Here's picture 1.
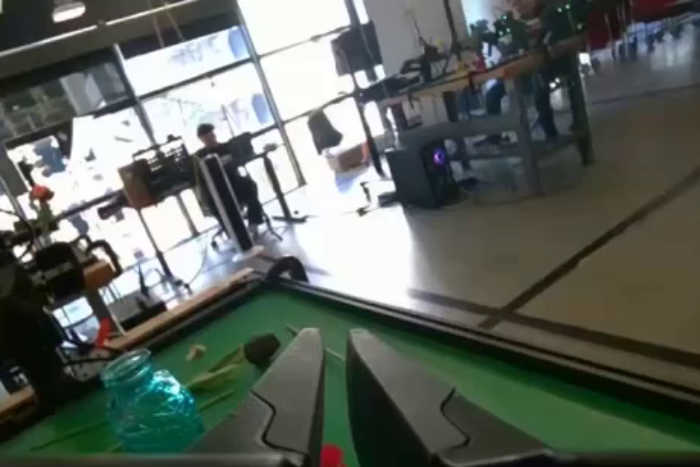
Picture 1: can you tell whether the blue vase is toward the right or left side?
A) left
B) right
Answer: A
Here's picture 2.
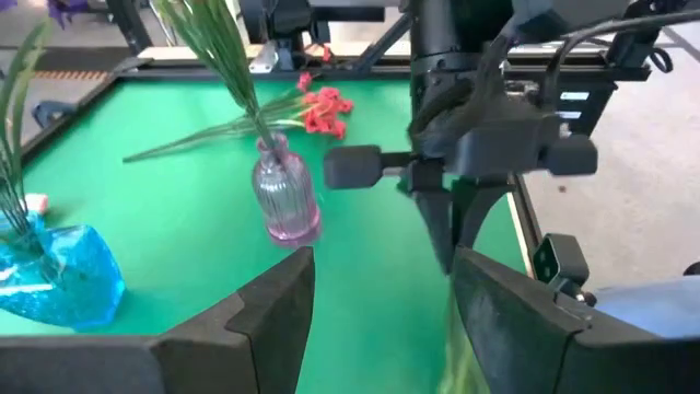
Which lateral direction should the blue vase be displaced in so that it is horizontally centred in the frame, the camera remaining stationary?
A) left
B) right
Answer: B
